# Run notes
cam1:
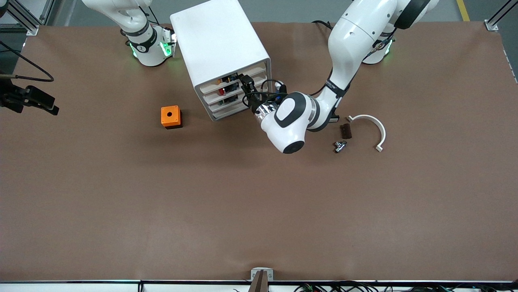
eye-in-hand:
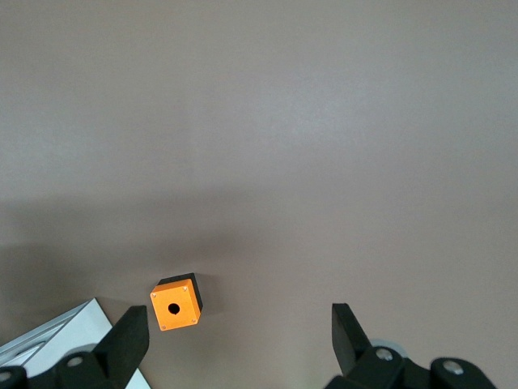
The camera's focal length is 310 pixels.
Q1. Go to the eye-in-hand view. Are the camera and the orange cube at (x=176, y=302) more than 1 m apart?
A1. no

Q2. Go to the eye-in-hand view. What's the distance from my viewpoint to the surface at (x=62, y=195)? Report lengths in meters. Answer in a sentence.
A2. By my estimate, the surface at (x=62, y=195) is 0.601 m from the camera.

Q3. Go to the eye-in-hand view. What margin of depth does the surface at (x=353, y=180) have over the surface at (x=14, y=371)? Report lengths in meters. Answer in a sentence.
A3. The depth of the surface at (x=353, y=180) minus the depth of the surface at (x=14, y=371) comes out to 0.501 m.

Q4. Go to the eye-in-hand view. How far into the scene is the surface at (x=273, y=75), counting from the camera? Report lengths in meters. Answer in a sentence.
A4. Looking through the camera, the surface at (x=273, y=75) is about 0.569 m away.

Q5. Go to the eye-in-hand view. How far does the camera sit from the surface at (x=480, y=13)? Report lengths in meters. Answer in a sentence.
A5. The estimated depth of the surface at (x=480, y=13) from the camera is 0.553 m.

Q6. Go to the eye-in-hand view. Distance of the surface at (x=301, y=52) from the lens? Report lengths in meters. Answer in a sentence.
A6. In camera coordinates, the surface at (x=301, y=52) has a depth of 0.563 m.

